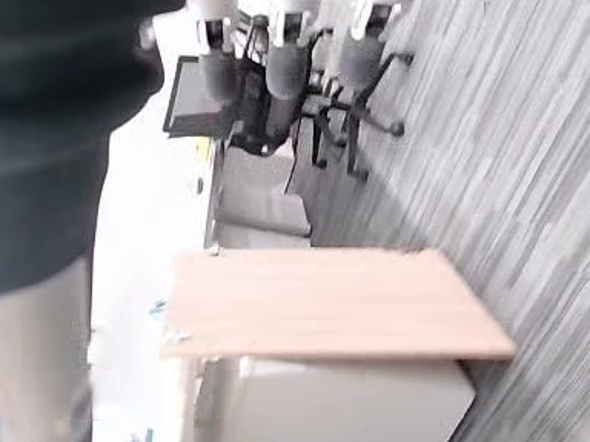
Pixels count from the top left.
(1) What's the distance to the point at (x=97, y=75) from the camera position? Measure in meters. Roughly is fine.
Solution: 0.06 m
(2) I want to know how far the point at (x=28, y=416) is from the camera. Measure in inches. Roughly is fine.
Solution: 3 in
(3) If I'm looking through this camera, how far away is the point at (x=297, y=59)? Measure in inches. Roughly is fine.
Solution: 7 in
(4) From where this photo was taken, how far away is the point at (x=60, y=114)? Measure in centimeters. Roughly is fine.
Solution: 6 cm
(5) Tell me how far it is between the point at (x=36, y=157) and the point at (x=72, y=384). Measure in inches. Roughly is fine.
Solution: 2 in
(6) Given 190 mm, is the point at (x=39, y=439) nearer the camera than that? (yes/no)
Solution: yes
